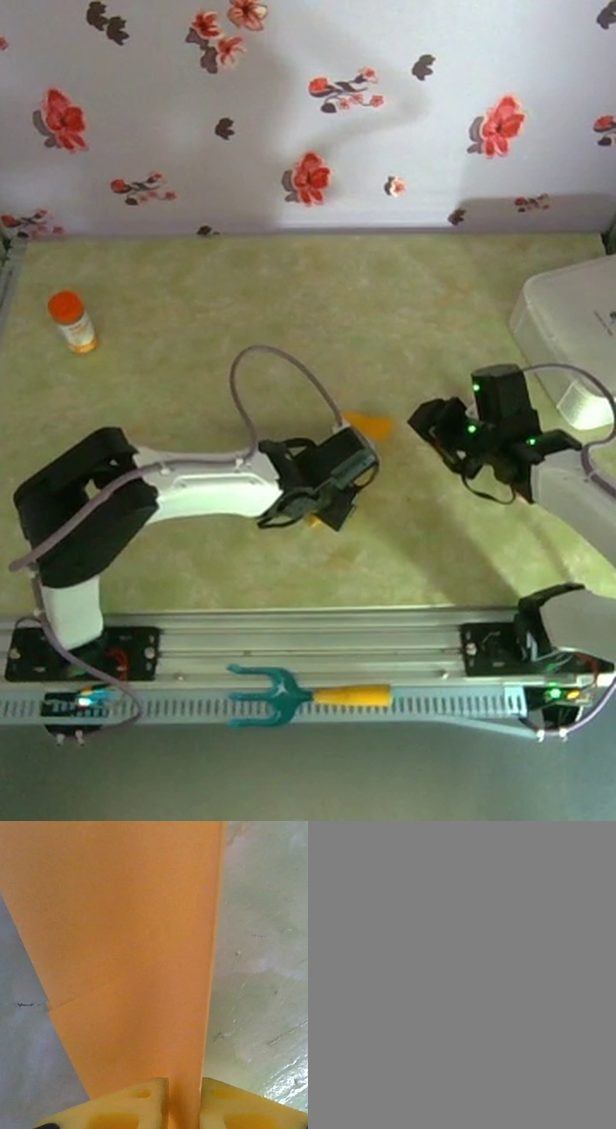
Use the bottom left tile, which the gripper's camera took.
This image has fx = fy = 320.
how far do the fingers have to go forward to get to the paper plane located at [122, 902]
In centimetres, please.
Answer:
3.1 cm.
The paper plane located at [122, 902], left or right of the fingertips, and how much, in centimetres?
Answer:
Left 1.9 cm.
